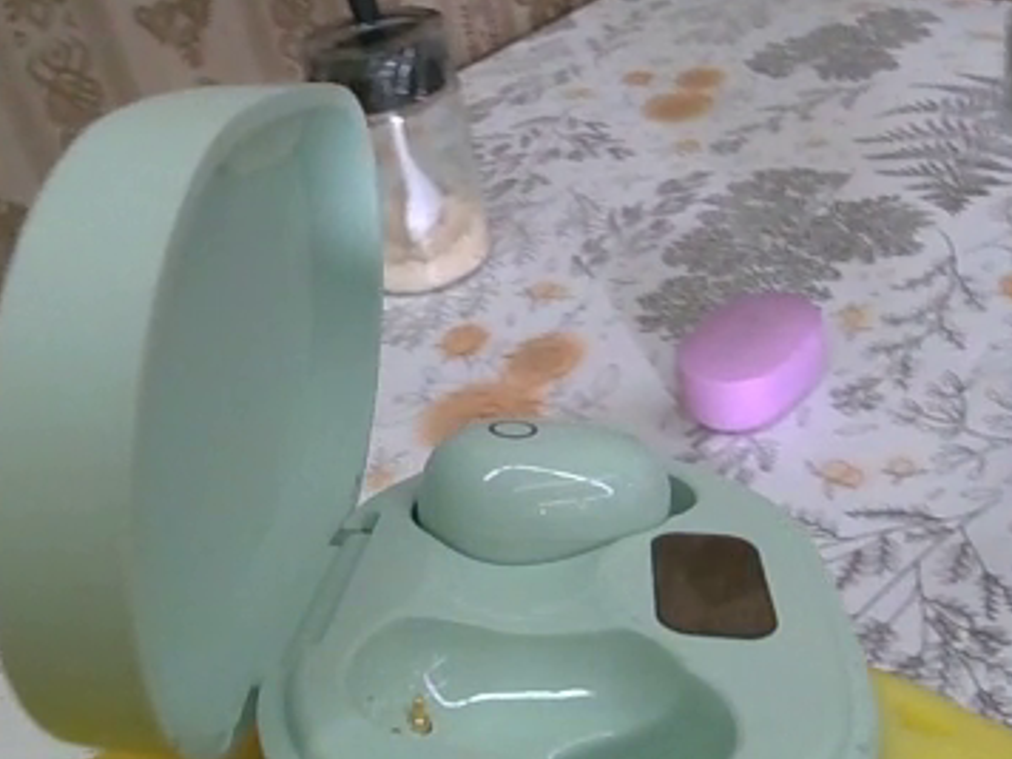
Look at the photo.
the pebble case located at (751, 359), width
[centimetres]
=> 5.0cm
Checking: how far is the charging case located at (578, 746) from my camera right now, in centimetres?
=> 6.8cm
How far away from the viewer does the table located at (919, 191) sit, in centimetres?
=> 50.1cm
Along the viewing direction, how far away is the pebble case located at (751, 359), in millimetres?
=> 370mm
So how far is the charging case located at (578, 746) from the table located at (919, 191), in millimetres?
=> 471mm
